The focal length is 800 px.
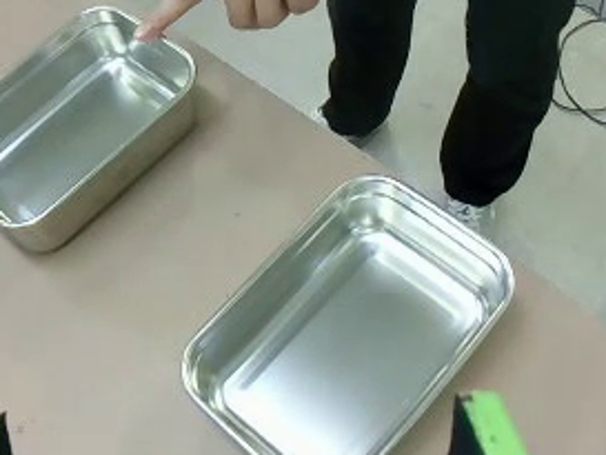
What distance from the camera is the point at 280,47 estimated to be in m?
1.84

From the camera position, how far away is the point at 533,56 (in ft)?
3.62

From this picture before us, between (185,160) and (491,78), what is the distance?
2.348ft

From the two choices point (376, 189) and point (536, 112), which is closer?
point (376, 189)

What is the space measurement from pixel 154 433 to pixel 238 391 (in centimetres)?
5.9

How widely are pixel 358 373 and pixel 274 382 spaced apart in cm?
5.3

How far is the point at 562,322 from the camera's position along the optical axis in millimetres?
509

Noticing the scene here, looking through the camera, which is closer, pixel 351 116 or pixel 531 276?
pixel 531 276

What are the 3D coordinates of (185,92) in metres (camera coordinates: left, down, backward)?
(0.081, -0.095, -0.550)

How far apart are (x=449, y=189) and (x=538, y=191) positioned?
20.5 centimetres

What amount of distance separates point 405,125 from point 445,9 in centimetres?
35.9

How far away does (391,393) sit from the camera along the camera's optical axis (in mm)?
490

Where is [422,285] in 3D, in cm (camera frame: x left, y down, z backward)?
(-7.9, 3.8, -52.3)

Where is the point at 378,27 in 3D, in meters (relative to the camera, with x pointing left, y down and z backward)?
(-0.128, -0.323, -1.279)

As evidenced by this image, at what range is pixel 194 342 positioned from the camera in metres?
0.46

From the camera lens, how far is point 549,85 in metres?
1.19

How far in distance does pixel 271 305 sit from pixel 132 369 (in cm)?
10.1

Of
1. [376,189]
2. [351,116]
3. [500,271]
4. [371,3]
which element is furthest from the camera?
[351,116]

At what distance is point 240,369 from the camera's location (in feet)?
1.63

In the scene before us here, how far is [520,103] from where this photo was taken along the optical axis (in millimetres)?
1207

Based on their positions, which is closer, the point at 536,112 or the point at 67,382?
the point at 67,382

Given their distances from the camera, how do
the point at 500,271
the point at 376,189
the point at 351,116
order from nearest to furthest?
the point at 500,271
the point at 376,189
the point at 351,116

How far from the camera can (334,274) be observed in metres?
0.53
